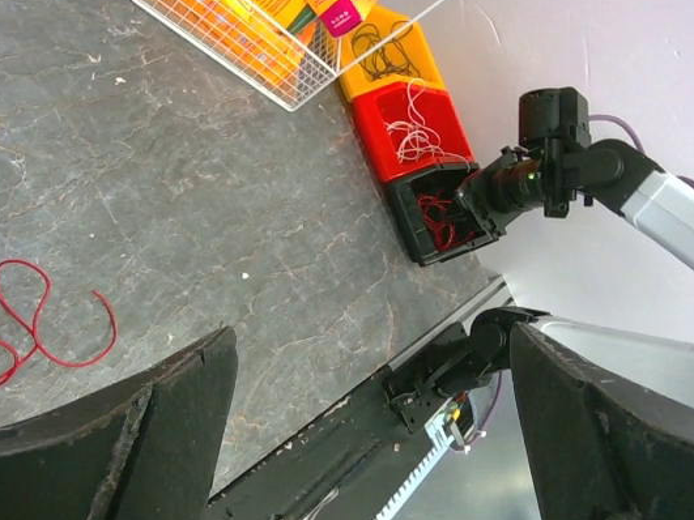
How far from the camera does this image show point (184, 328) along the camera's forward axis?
423 millimetres

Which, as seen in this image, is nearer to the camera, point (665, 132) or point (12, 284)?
point (12, 284)

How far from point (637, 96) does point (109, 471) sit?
0.803 m

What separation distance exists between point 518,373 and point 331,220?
0.478 meters

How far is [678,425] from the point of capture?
7.2cm

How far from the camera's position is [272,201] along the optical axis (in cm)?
54.5

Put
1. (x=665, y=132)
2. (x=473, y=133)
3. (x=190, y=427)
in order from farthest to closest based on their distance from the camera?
(x=473, y=133)
(x=665, y=132)
(x=190, y=427)

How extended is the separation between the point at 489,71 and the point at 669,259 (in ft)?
1.306

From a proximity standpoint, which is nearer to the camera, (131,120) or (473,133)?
(131,120)

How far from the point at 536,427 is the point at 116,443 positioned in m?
0.091

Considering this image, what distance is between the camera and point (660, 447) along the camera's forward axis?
66 mm

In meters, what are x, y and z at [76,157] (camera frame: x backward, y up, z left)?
(-0.410, 0.079, 0.209)

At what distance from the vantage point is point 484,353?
54.7 cm

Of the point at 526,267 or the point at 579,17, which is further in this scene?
the point at 526,267

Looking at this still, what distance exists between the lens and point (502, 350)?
1.753ft

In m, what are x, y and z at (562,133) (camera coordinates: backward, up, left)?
(-0.514, 0.129, -0.221)

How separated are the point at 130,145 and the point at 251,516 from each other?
1.055 feet

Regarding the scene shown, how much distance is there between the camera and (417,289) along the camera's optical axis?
68.0 centimetres

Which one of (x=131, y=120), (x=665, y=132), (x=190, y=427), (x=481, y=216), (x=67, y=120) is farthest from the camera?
(x=665, y=132)

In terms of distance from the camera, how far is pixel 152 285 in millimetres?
416

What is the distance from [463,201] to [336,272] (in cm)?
18.0

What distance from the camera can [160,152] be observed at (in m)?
0.466

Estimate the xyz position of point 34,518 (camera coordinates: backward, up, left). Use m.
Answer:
(-0.064, -0.032, 0.038)
